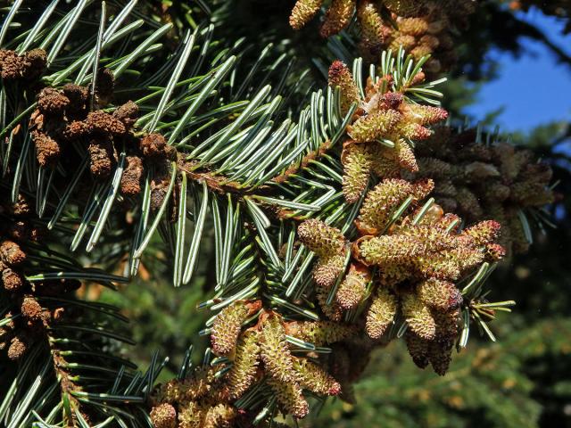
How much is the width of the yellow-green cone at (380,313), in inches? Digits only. 0.3
